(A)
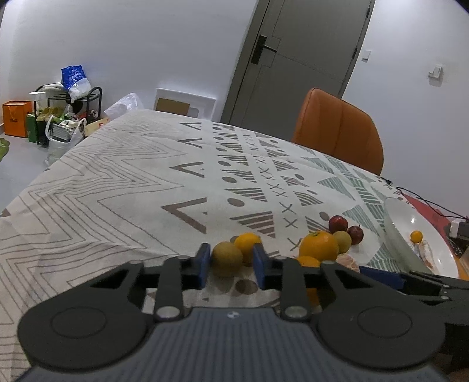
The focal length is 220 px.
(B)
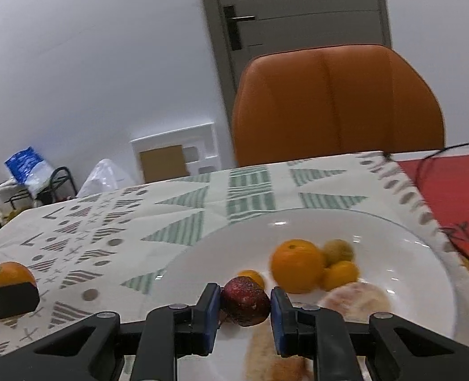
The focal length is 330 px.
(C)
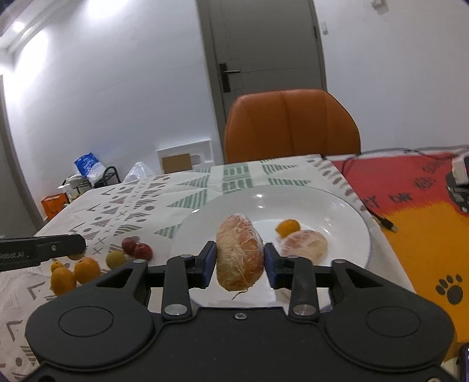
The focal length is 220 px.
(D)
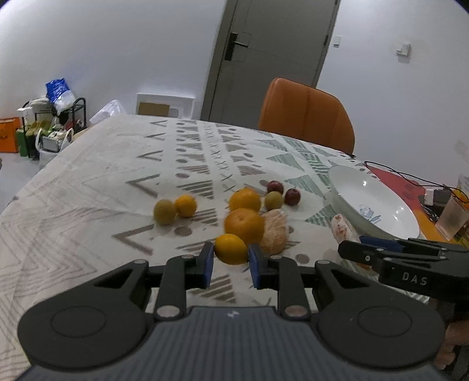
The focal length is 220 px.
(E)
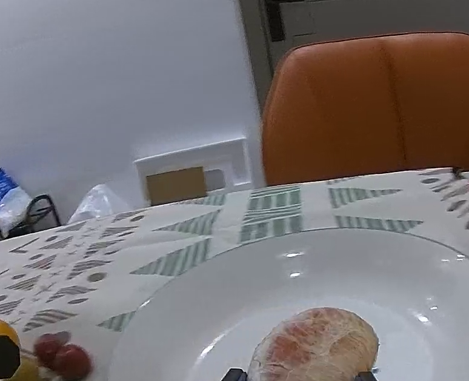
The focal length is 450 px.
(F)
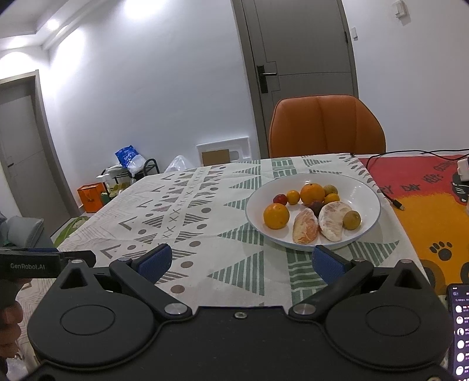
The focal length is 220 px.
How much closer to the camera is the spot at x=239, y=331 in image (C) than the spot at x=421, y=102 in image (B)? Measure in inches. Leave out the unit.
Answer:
23.2
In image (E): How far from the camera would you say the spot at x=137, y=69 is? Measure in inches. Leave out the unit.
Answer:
68.5
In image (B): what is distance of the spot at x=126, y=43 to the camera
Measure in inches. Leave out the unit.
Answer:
61.4
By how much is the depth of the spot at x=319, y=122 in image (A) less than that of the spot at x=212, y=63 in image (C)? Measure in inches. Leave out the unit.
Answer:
28.9
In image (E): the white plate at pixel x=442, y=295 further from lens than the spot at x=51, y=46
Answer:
No.
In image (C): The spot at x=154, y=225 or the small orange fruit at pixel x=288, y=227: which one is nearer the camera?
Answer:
small orange fruit at pixel x=288, y=227
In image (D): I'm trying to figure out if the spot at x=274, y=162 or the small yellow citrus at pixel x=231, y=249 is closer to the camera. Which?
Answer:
small yellow citrus at pixel x=231, y=249
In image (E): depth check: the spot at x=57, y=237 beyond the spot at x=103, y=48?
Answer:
No.
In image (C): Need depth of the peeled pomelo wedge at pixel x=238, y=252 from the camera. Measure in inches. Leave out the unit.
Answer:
4.9
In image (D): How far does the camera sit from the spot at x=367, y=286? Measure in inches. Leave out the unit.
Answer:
2.6
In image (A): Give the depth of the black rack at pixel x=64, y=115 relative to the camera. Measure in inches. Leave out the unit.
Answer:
46.8
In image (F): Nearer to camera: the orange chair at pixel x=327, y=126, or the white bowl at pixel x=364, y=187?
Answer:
white bowl
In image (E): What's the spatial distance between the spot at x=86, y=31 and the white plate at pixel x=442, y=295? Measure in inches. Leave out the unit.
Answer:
71.4
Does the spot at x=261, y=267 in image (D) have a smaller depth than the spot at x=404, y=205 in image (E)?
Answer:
Yes.
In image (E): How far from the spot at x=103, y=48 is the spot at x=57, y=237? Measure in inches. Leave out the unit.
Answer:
54.2
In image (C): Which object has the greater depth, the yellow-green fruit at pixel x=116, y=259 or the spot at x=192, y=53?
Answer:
spot at x=192, y=53
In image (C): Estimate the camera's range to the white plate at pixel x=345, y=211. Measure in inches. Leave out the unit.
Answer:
9.0
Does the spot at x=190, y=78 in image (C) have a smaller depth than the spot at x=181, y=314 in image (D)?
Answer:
No.
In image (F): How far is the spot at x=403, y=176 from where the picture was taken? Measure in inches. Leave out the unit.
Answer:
16.1
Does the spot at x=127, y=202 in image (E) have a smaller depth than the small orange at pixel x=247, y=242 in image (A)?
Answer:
No.
